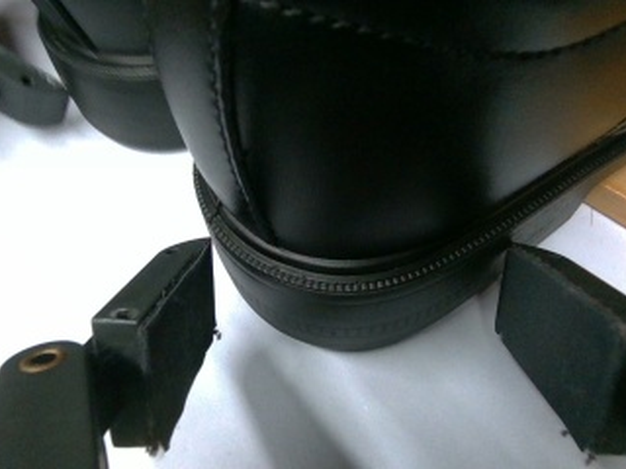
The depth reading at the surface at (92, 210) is 5.8 inches.
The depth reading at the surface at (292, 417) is 4.4 inches.
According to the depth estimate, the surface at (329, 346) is 4.5 inches from the camera.
